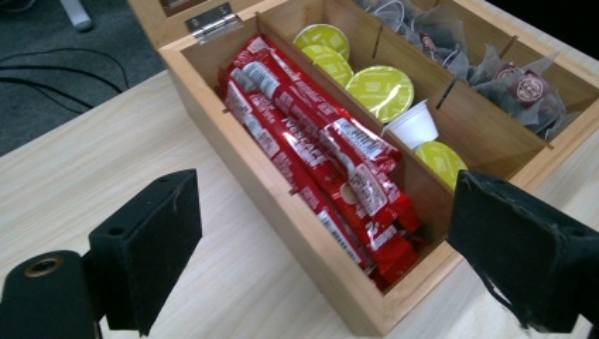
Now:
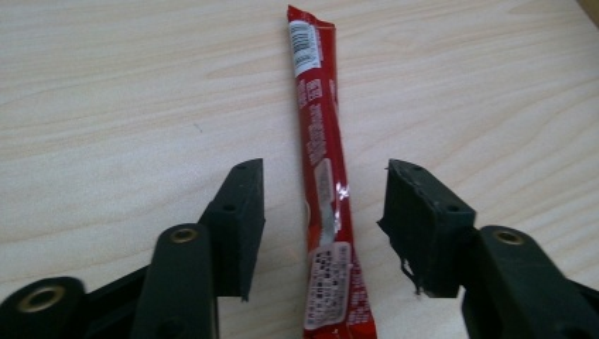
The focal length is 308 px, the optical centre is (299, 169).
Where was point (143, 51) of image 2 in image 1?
out of view
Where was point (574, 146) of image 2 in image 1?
out of view
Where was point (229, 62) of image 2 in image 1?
out of view
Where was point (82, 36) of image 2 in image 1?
out of view
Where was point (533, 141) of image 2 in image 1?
out of view
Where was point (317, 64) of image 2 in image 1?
moved
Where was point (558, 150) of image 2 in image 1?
out of view
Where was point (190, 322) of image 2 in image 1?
on the gripper
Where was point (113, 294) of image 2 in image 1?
on the gripper
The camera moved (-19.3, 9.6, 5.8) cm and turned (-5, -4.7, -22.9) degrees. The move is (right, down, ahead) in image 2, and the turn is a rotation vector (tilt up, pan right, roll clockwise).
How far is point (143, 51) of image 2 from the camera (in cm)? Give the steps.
In image 1: out of view, so can't triangulate
Depth by eye ~ 14.5 cm
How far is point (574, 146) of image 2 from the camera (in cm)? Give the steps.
In image 1: out of view, so can't triangulate
Depth by eye ~ 14.8 cm
